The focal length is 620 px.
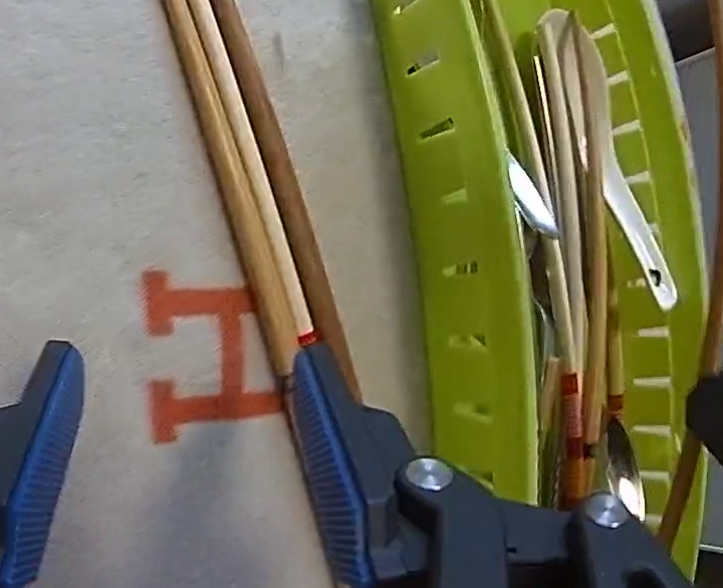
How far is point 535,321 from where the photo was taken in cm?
21.2

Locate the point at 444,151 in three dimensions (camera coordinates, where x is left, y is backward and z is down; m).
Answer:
(-0.025, -0.175, -0.040)

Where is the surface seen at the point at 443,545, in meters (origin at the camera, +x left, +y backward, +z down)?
(-0.012, -0.076, 0.033)

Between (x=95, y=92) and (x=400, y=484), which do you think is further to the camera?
(x=95, y=92)

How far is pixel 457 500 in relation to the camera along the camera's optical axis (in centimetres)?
8.4

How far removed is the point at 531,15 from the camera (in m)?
0.237

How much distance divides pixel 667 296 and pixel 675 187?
4.1 centimetres

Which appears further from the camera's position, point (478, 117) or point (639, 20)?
point (639, 20)

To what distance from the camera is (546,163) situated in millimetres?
215

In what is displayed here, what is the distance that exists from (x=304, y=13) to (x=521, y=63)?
95mm

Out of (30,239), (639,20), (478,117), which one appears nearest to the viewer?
(30,239)

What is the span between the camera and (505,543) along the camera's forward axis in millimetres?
78

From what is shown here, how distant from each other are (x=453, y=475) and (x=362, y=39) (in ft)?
0.482

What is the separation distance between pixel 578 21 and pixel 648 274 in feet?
0.330

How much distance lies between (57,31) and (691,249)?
0.232 meters

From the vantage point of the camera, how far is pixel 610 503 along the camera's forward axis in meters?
0.085

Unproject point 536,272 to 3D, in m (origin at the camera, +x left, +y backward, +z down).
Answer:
(-0.063, -0.214, -0.006)

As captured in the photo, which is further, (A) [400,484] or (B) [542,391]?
(B) [542,391]

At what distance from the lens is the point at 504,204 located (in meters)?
0.155

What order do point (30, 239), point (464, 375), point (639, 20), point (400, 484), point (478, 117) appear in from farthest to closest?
point (639, 20) > point (464, 375) > point (478, 117) > point (30, 239) > point (400, 484)

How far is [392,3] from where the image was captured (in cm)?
18.1

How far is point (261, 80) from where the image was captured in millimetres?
163

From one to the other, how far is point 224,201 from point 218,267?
1.8 centimetres
